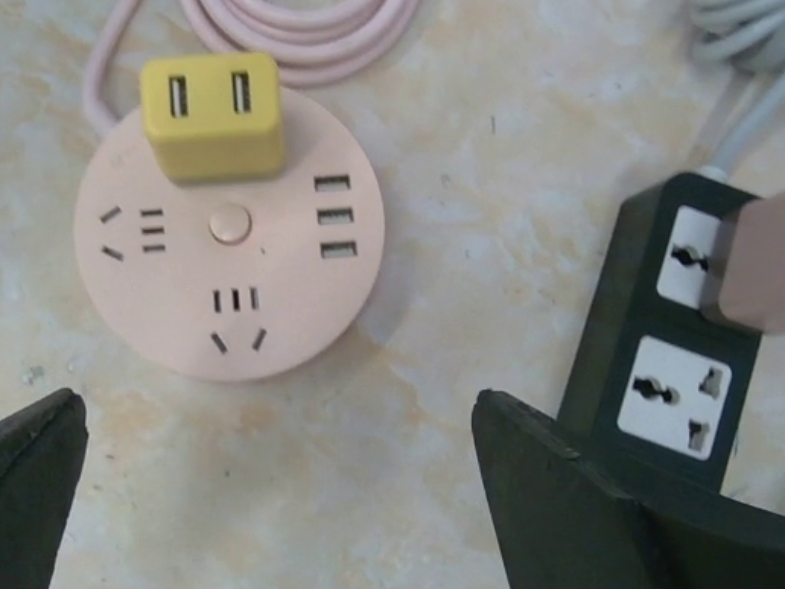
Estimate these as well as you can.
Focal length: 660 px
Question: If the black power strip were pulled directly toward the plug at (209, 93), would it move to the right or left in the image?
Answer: left

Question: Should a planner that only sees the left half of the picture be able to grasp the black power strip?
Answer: no

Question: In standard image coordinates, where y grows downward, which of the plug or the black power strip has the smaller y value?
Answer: the plug

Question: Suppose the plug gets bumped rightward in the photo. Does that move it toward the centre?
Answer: yes

